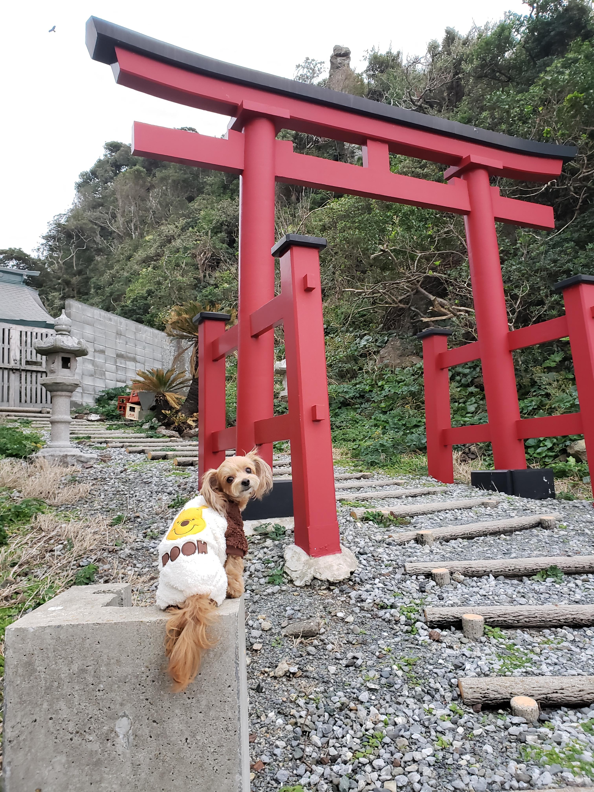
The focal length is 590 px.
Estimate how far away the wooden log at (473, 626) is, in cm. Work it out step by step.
Edges: (472, 613), (472, 640)
Actual size ~ 12.1 cm
Apparent size = 640 - 613 = 27 px
Depth = focal length * actual size / apparent size = 590 * 12.1 / 27 = 264.4 cm
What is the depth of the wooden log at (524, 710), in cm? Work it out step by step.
Edges: (511, 708), (538, 708)
Actual size ~ 10.0 cm
Apparent size = 538 - 511 = 27 px
Depth = focal length * actual size / apparent size = 590 * 10.0 / 27 = 218.5 cm
